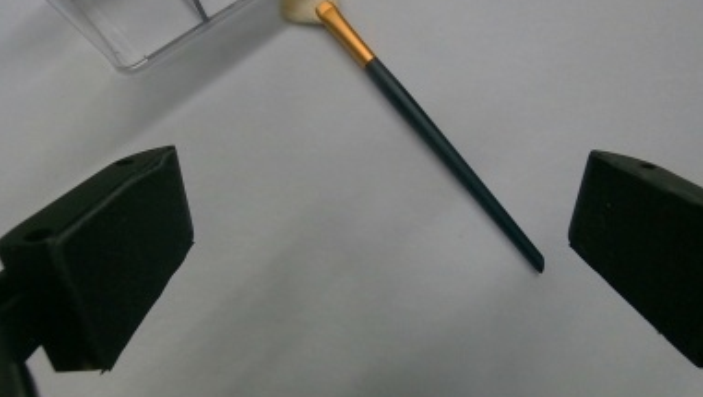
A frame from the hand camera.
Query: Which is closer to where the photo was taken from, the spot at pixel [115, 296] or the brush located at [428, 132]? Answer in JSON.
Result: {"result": "spot at pixel [115, 296]"}
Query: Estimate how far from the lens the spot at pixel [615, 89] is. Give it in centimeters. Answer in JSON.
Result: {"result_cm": 17.4}
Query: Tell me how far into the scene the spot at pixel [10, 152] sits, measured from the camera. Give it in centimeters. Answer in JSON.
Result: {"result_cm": 16.6}
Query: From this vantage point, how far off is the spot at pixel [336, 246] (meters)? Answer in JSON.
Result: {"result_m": 0.157}
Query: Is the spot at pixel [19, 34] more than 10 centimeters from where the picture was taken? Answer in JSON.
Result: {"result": true}
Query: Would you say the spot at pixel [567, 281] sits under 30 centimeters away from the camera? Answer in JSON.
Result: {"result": true}
